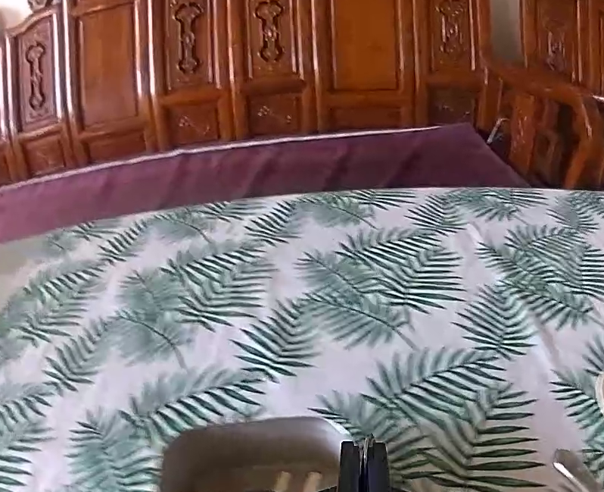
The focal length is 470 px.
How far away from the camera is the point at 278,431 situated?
0.910ft

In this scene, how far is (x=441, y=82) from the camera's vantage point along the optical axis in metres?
1.179

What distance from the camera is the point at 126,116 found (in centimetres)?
121.9

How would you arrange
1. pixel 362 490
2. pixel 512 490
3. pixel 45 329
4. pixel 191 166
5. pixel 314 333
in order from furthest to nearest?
1. pixel 191 166
2. pixel 45 329
3. pixel 314 333
4. pixel 512 490
5. pixel 362 490

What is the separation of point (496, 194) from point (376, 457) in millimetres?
601

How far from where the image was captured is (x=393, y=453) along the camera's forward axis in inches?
11.92

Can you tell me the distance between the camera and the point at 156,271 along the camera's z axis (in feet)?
1.737

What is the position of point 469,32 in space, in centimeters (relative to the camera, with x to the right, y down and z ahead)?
(43.0, -61.1, 113.4)

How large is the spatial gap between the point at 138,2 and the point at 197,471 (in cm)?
124.6

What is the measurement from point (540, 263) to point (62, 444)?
1.720ft

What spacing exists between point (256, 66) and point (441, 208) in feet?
2.574

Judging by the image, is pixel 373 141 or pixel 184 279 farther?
pixel 373 141

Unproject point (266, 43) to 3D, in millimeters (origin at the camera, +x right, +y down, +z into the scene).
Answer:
(-105, -543, 1163)

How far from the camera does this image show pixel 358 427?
0.325m

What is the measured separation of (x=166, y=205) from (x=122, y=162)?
356 mm

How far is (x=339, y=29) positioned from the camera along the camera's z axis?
1.149m

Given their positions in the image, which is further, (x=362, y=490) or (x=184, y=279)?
(x=184, y=279)

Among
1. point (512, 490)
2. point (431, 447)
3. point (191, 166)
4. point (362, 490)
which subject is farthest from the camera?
point (191, 166)

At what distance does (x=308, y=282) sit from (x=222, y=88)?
88.1 centimetres

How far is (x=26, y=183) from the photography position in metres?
1.206

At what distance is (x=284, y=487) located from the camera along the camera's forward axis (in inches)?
11.07

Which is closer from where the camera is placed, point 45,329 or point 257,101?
point 45,329

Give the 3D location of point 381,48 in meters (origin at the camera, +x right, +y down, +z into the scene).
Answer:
(0.194, -0.535, 1.159)
